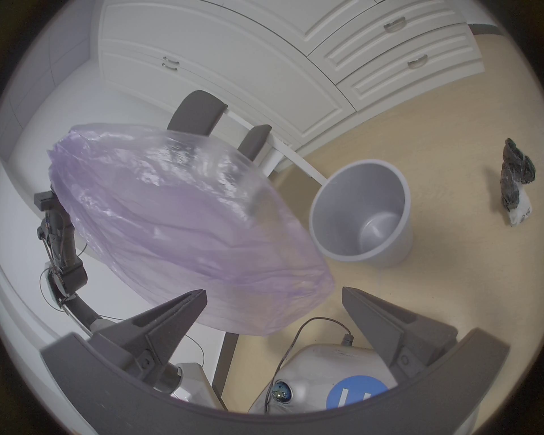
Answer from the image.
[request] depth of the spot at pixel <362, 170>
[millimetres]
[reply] 304 millimetres from the camera.
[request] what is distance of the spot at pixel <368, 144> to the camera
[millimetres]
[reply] 569 millimetres or so.
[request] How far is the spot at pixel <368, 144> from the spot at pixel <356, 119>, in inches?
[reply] Roughly 7.8 inches in a straight line.
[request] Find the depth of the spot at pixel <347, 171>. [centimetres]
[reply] Somewhere near 32.6 centimetres.
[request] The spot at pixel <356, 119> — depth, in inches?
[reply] Roughly 24.9 inches.
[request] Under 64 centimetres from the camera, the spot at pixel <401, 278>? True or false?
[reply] true
